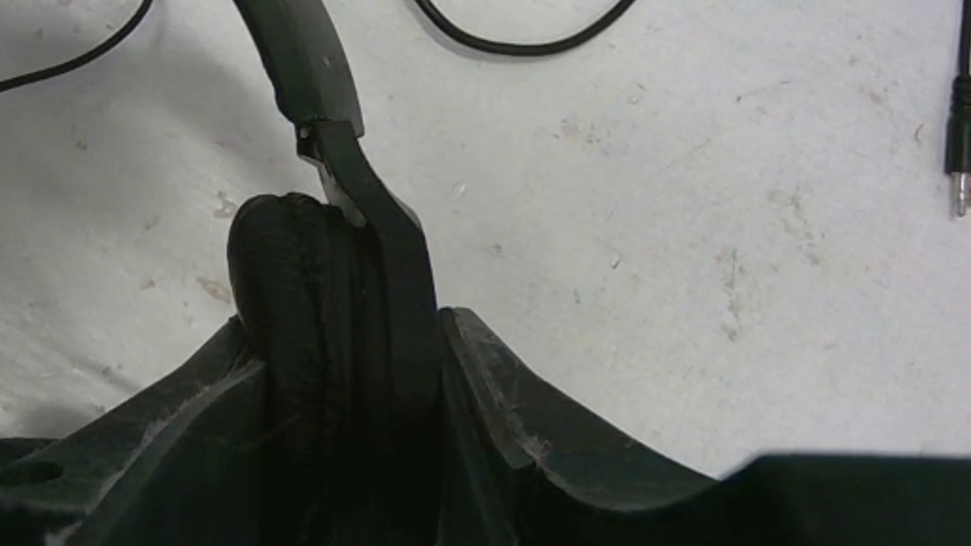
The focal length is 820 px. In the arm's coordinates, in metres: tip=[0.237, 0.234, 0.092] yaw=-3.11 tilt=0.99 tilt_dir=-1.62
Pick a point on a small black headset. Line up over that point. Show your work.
Small black headset: pixel (329, 271)
Where the gripper would land: (355, 323)
Offset right in the picture ≈ -0.007 m
Offset up in the picture ≈ 0.008 m
Picture right, in the arm's axes = (cos(yaw), sin(yaw)) = (cos(-3.11), sin(-3.11)) = (-1.000, -0.032)
Picture up, in the arm's axes = (-sin(yaw), cos(yaw)) = (0.032, -1.000)
Move = offset right * picture right + offset up * picture up = -0.007 * (-1.000, -0.032) + 0.008 * (0.032, -1.000) = (0.007, -0.008) m
New position = tip + move = (0.237, 0.234) + (0.007, -0.008) = (0.244, 0.226) m
Length of the move = sqrt(0.007^2 + (-0.008)^2) = 0.011 m
Lined up before moving (within 0.02 m)? 0.011 < 0.02, so yes
